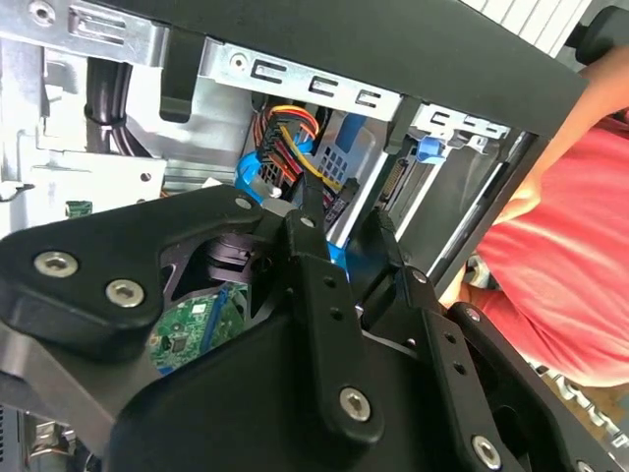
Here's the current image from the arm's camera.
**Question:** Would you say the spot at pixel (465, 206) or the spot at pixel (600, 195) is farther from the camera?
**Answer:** The spot at pixel (600, 195)

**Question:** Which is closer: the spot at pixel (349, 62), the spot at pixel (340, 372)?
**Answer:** The spot at pixel (340, 372)

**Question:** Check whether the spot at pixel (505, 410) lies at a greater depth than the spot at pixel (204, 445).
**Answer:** Yes

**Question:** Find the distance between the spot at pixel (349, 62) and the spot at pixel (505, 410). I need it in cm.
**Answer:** Approximately 11.4 cm

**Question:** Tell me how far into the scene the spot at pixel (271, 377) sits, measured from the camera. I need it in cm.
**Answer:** Approximately 7.0 cm

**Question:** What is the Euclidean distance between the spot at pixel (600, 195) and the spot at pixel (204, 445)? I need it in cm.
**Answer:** Approximately 74.1 cm

